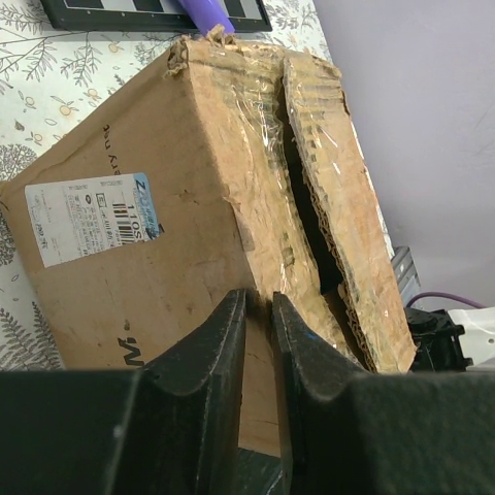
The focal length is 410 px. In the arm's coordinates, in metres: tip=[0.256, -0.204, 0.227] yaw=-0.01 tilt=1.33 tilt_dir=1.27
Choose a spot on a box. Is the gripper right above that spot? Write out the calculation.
Box: pixel (236, 129)
Spot straight below the gripper: (143, 319)
Offset right in the picture: about -0.025 m (as if seen from straight overhead; perspective puts the point's pixel right of the landing spot)
Offset up in the picture: about 0.056 m
Picture right, in the arm's axes = (cos(yaw), sin(yaw)) = (cos(-0.01), sin(-0.01)) = (1.000, -0.010)
Picture up, in the arm's axes = (-sin(yaw), cos(yaw)) = (0.010, 1.000)
Move = offset right * picture right + offset up * picture up = -0.025 * (1.000, -0.010) + 0.056 * (0.010, 1.000) = (-0.024, 0.056) m
Goal = tip + move = (0.256, -0.204) + (-0.024, 0.056) = (0.232, -0.148) m
Length of the move = sqrt((-0.024)^2 + 0.056^2) = 0.061 m
Lined up (within 0.02 m)? 0.061 >= 0.02, so no
